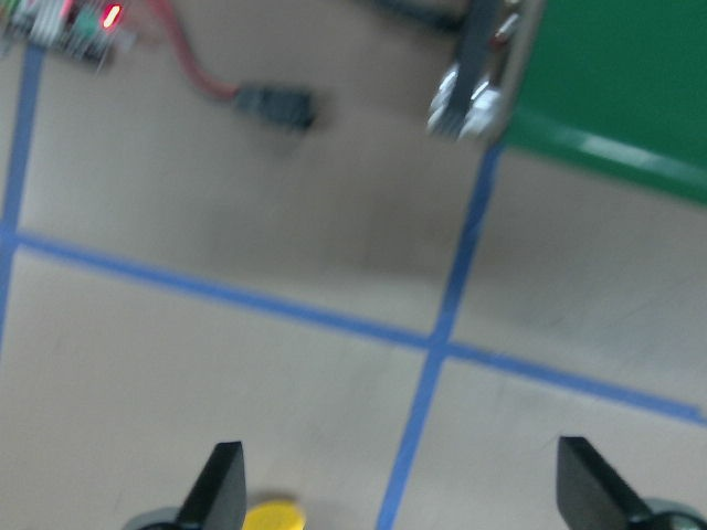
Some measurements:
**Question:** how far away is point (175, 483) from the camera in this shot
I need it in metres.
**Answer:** 0.296 metres, roughly.

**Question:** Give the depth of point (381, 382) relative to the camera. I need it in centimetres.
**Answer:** Estimated at 28.4 centimetres.

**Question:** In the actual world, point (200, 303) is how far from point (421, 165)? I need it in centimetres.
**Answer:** Somewhere around 14.0 centimetres.

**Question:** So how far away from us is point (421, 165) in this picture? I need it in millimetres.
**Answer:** Approximately 266 millimetres.

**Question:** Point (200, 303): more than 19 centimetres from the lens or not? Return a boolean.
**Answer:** true

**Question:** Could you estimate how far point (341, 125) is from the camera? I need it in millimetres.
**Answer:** 264 millimetres or so.

